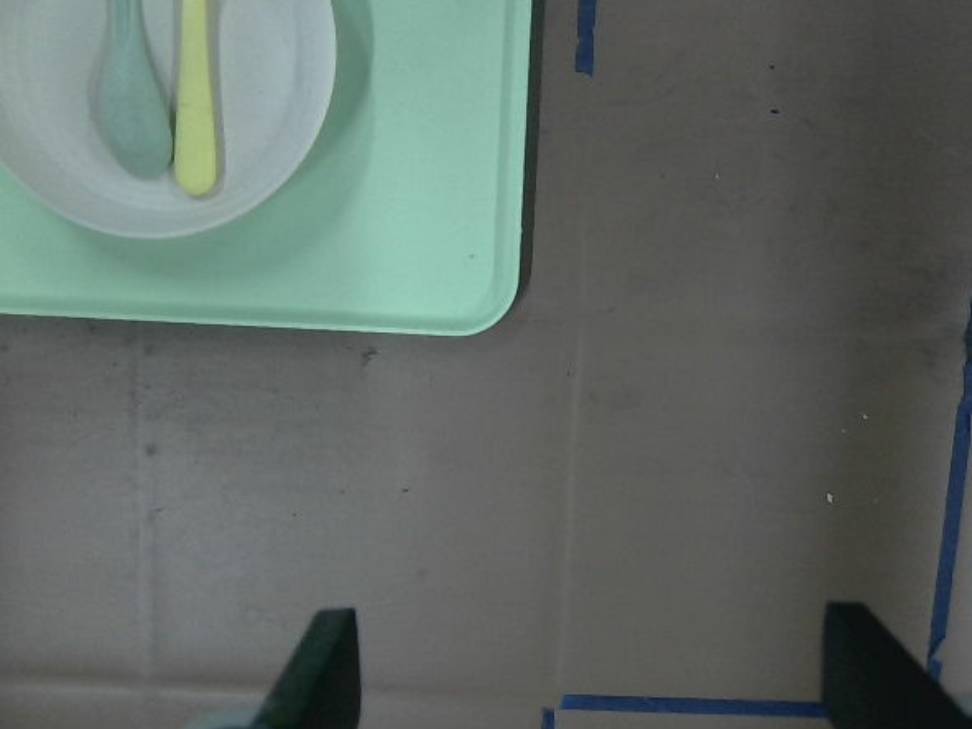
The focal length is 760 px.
<question>If the grey-green spoon seen at x=134, y=111 were removed, would the number of items to the left of the gripper, from the camera's view, go down?</question>
<answer>yes</answer>
<question>After mirroring the image top-to-bottom, on which side of the gripper, right or left, would the grey-green spoon seen at x=134, y=111 sit?</question>
<answer>left</answer>
<question>Would the horizontal pixel coordinate of the centre be larger than that of the plate seen at x=272, y=7?</question>
<answer>yes</answer>
<question>Mirror this picture across its vertical midline: is the plate seen at x=272, y=7 now left or right of centre?</question>
<answer>right</answer>
